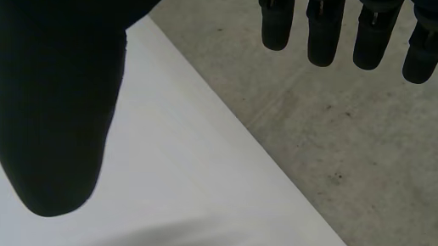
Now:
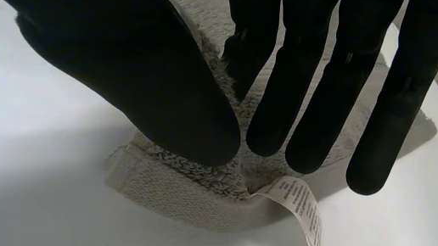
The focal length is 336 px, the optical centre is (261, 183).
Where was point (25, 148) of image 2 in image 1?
out of view
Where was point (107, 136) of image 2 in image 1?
out of view
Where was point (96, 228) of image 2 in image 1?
out of view
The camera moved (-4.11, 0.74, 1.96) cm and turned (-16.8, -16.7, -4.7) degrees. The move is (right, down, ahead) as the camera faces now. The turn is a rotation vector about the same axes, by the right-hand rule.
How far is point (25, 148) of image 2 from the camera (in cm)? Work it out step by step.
Match in image 1: out of view, so can't triangulate
Depth by eye ≈ 13.2 cm
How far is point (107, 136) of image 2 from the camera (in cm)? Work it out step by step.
Match in image 1: out of view, so can't triangulate
Depth by eye ≈ 15.2 cm
